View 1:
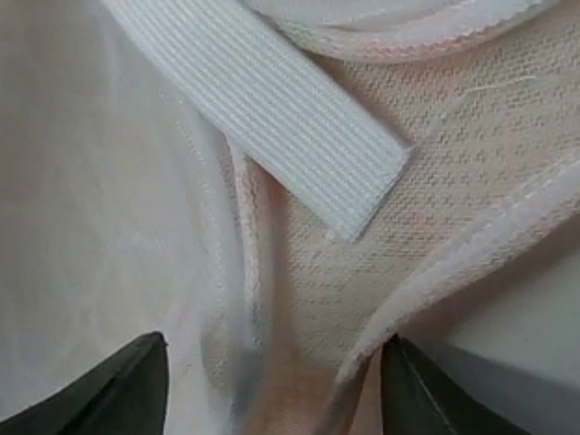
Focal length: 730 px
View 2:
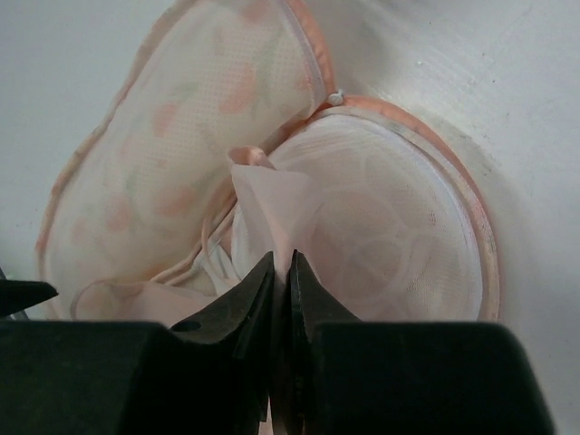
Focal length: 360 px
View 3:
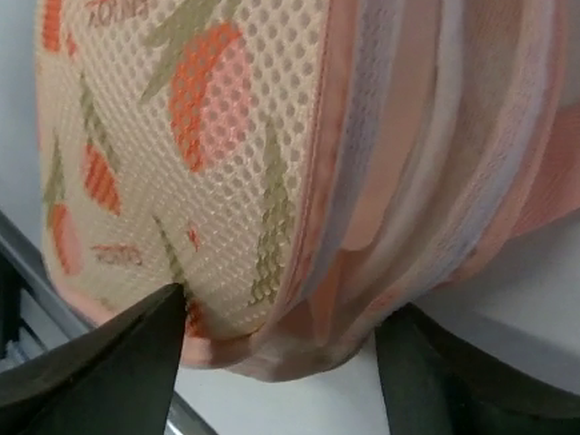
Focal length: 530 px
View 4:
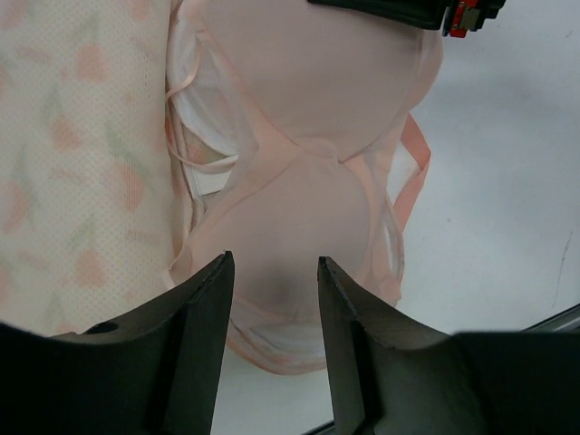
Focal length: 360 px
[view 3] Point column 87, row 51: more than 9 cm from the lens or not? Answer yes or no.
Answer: yes
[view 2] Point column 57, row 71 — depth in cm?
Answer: 34.5
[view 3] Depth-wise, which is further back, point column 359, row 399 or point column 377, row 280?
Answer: point column 359, row 399
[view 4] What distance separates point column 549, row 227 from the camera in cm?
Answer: 41.5
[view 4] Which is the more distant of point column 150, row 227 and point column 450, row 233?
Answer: point column 450, row 233
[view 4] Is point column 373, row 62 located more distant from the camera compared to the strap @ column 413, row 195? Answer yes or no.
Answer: no
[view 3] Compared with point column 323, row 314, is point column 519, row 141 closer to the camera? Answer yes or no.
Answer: yes
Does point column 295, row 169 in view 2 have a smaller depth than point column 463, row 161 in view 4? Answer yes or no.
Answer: yes
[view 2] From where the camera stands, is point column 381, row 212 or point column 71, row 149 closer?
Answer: point column 381, row 212
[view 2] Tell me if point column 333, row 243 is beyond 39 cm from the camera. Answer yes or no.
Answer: no
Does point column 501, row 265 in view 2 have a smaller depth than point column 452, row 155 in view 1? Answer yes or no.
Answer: no
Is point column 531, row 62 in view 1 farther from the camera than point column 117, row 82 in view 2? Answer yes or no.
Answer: no
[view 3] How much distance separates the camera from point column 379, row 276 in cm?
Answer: 11.9
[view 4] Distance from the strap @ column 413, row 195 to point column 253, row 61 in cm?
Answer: 20.2
